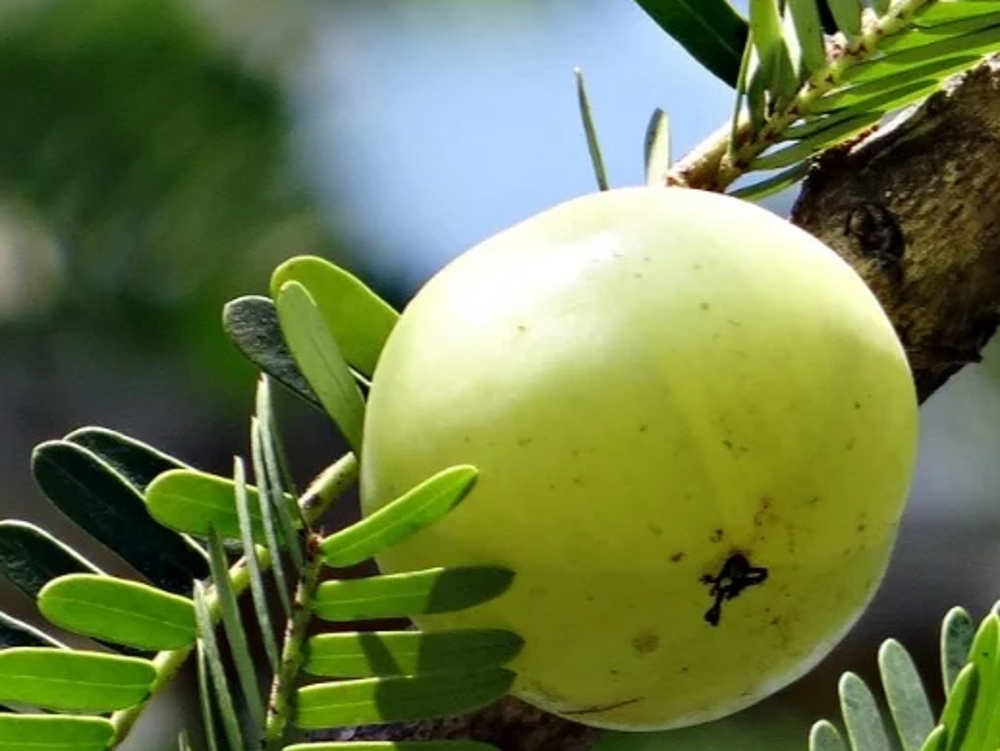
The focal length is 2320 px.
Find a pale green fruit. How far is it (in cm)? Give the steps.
Position in the image: (651, 446)
Opposite edges: (473, 250), (833, 643)
Span in pixels = sqrt((833 - 473)^2 + (643 - 250)^2) = 533 px
Physical span ≈ 2.9 cm
Distance = focal length * physical span / span in pixels = 2320 * 2.9 / 533 = 12.6 cm
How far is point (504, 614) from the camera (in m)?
0.12
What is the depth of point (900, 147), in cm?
15.8
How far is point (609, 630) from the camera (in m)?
0.12
